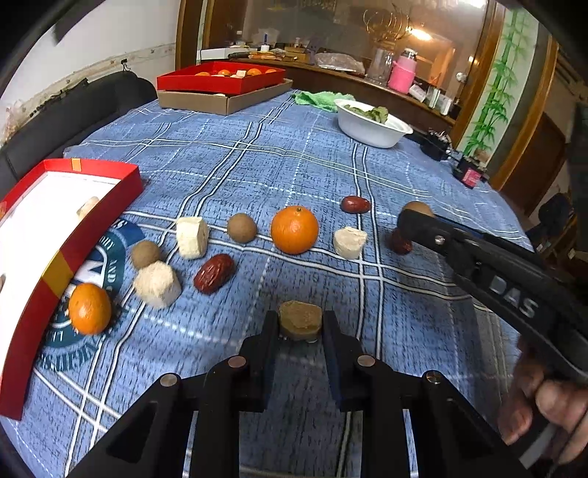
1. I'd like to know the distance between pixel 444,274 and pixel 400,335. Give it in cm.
9.1 centimeters.
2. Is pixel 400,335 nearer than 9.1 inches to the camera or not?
Yes.
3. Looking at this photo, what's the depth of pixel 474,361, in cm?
13.0 centimeters.
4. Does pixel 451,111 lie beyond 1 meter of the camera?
No.
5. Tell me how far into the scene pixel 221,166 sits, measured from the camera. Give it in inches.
8.9 inches.
